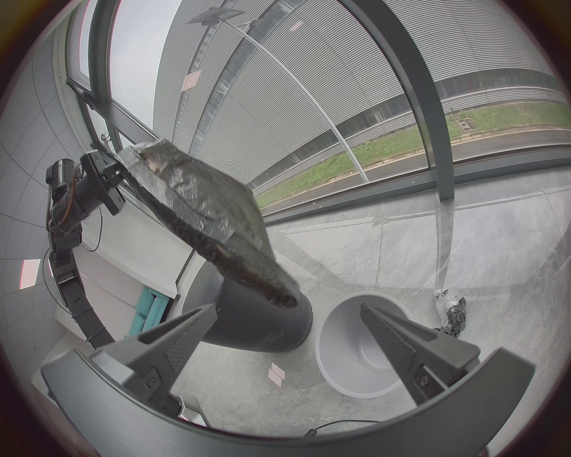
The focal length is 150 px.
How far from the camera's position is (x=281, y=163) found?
83.2 cm

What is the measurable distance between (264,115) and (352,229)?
0.691m

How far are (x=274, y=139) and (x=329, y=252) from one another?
637 mm

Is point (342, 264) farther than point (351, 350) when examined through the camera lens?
Yes

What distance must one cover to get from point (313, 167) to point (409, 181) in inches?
19.17

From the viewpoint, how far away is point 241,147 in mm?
823

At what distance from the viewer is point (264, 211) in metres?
1.416

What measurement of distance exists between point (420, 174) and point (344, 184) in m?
0.393

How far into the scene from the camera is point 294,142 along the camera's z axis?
68.5 centimetres

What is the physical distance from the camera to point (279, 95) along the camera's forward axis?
1.660ft

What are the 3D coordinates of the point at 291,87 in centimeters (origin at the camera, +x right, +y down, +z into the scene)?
(2.5, -54.7, 46.4)

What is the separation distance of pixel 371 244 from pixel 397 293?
0.783ft

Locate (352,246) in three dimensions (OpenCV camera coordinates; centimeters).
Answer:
(31.7, 8.1, 67.7)

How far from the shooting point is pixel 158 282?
8.759 ft

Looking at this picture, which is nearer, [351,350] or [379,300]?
[379,300]

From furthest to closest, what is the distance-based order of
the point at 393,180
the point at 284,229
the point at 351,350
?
1. the point at 284,229
2. the point at 393,180
3. the point at 351,350

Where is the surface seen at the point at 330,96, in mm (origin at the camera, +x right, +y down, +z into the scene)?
(168, -488, 447)

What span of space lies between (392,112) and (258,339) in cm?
90.7

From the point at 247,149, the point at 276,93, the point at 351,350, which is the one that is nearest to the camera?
the point at 351,350

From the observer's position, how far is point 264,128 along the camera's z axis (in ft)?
2.188

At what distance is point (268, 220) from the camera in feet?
4.538

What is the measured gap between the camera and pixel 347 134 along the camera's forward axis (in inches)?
22.04

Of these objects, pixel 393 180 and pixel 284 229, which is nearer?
pixel 393 180
